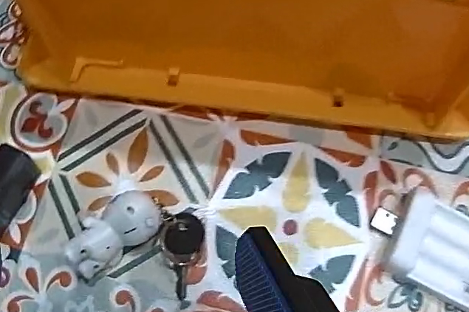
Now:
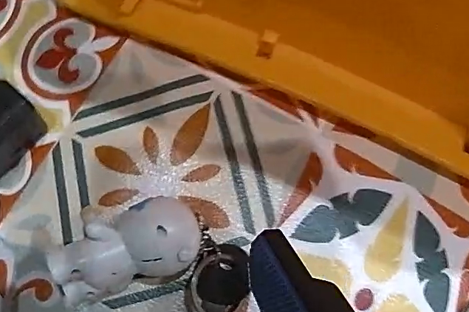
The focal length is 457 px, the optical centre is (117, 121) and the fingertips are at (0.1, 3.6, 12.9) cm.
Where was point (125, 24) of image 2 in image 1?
[75, 88]
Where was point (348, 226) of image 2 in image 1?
[263, 181]
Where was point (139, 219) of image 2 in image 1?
[114, 207]
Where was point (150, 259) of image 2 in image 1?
[128, 230]
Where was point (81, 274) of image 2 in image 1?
[87, 253]
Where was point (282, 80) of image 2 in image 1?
[191, 97]
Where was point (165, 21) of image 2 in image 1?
[102, 79]
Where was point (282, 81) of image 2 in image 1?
[191, 98]
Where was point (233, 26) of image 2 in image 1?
[148, 70]
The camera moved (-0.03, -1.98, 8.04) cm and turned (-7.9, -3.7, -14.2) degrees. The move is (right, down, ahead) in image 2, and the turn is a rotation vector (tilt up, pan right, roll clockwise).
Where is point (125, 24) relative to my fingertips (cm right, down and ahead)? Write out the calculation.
Match in image 1: (75, 88)
Lens distortion: small
Without the rotation = (75, 88) rotated by (7.9, 3.7, 14.2) degrees = (121, 19)
Shift in y = 19 - 24 = -5 px, too small to triangulate
Estimated depth: about 18.2 cm
Right of the camera = (x - centre x) * depth / focal length = (125 - 117) * 18.2 / 457 = 0.3 cm
Down from the camera = (y - centre y) * depth / focal length = (24 - 121) * 18.2 / 457 = -3.9 cm
Offset = (right, down, depth) - fingertips = (0.3, -3.9, 18.2) - (0.1, 3.6, 12.9) = (0.2, -7.5, 5.3) cm
Between the fingers? no
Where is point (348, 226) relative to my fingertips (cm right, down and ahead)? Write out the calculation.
Match in image 1: (263, 181)
Lens distortion: too large to triangulate
Estimated depth: about 15.6 cm
Right of the camera: about 8.8 cm
Down from the camera: about 4.0 cm
Offset = (right, down, depth) - fingertips = (8.8, 4.0, 15.6) - (0.1, 3.6, 12.9) = (8.7, 0.4, 2.7) cm
Between the fingers? no
